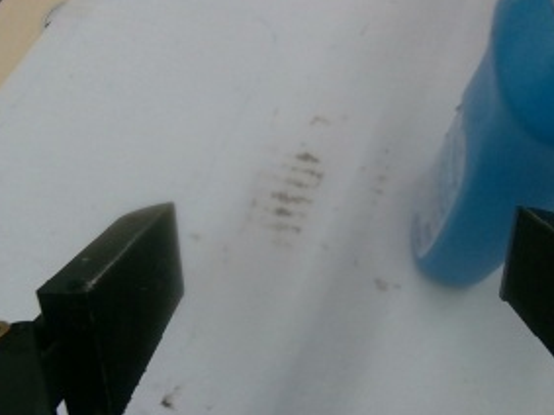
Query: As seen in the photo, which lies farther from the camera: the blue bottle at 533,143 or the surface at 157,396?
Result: surface at 157,396
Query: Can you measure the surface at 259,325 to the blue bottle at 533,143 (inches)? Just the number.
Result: 7.2
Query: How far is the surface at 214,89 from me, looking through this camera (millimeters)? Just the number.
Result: 339
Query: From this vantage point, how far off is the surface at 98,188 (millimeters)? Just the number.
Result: 312
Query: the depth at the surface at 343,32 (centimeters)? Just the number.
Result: 35.0
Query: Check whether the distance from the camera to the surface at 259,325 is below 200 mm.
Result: no
